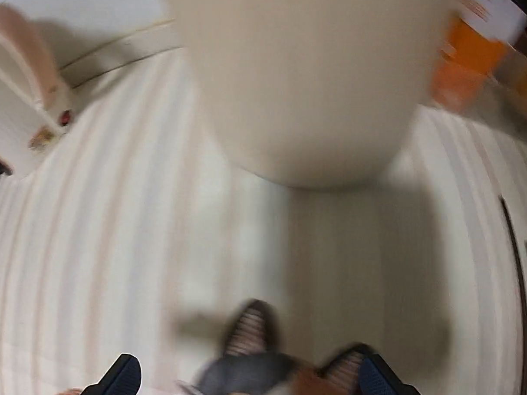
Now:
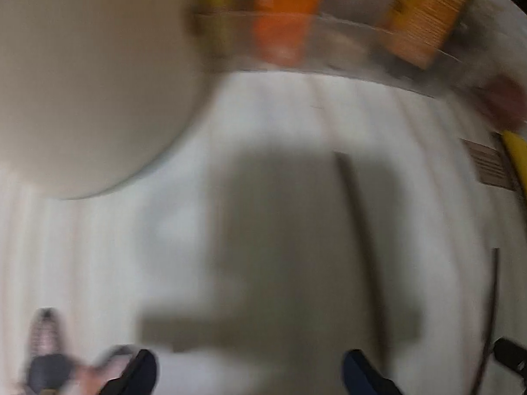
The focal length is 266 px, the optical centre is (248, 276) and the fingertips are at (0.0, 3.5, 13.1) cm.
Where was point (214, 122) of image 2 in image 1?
[417, 151]
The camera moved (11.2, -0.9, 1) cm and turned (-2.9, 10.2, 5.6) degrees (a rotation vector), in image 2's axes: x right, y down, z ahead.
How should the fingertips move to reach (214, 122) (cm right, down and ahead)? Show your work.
Match in image 1: (417, 151)
Lens distortion: too large to triangulate
Estimated depth ≈ 16.1 cm
Right of the camera ≈ -2.4 cm
Down from the camera ≈ -10.7 cm
Offset = (right, down, depth) - fingertips = (-2.4, -10.7, 16.1) - (0.0, 3.5, 13.1) = (-2.4, -14.2, 3.0) cm
Would closing now pinch that exact spot? no
